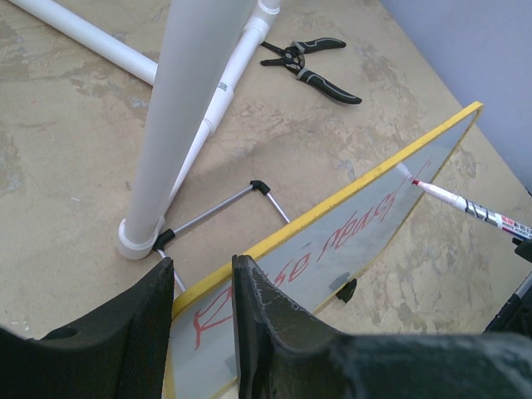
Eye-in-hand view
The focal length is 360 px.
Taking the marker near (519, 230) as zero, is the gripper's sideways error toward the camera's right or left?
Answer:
Left
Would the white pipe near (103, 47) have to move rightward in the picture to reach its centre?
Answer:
Yes
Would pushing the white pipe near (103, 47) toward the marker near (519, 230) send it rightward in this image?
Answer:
Yes
